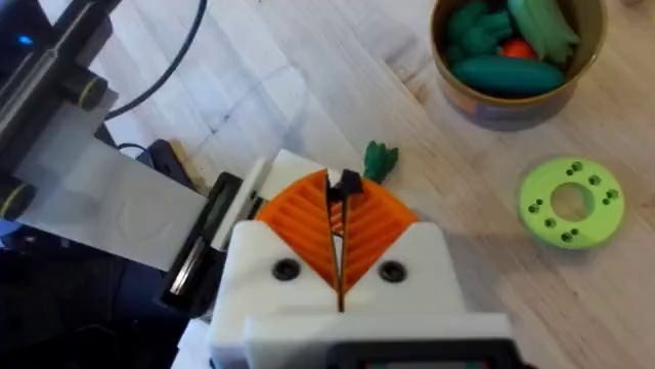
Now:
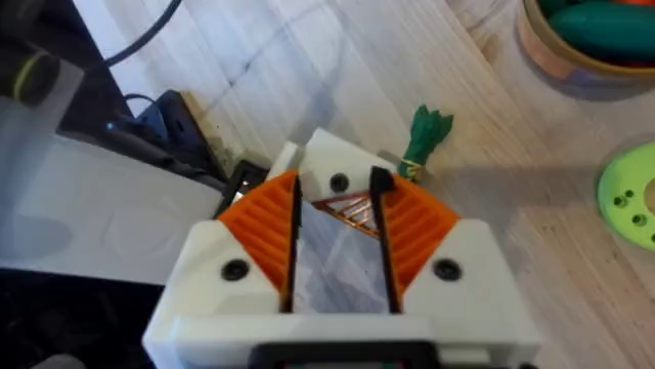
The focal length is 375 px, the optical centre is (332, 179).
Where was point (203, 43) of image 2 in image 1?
[189, 101]
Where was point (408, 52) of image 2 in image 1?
[359, 101]
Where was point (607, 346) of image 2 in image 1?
[541, 337]
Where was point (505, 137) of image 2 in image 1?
[440, 164]
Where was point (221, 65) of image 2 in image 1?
[204, 118]
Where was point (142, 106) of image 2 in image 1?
[135, 152]
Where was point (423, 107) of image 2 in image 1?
[372, 142]
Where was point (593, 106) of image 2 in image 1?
[506, 135]
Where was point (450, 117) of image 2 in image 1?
[395, 149]
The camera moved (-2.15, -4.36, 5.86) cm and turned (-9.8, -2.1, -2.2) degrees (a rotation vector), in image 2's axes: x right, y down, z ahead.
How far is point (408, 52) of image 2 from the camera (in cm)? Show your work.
Match in image 1: (359, 101)
Lens distortion: small
Without the rotation = (359, 101) rotated by (9.8, 2.1, 2.2) degrees = (379, 32)
Shift in x = 379 - 408 = -29 px
Pixels from centre = 379 - 332 = 47 px
Depth = (focal length · move right - pixels from centre · move ahead) / shift = (375 · (-2.15) - 47 · 5.86) / (-29) = (-806.25 - 275.42) / (-29) = -1081.67 / (-29) = 37.3 cm
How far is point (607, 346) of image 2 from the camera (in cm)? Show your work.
Match in image 1: (541, 337)
Lens distortion: small
Without the rotation = (541, 337) rotated by (9.8, 2.1, 2.2) degrees = (542, 276)
Shift in y = 276 - 346 = -70 px
Pixels from centre = 276 - 179 = 97 px
Depth = (focal length · move down - pixels from centre · move ahead) / shift = (375 · (-4.36) - 97 · 5.86) / (-70) = (-1635 - 568.42) / (-70) = -2203.42 / (-70) = 31.5 cm
